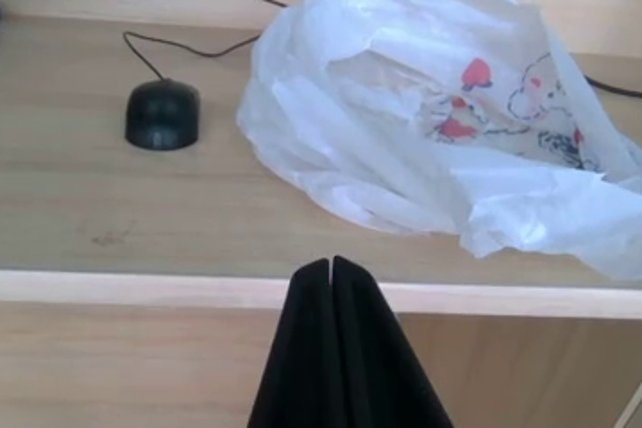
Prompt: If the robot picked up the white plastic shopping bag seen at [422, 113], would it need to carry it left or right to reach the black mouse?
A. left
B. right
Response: A

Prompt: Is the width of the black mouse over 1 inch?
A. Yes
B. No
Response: A

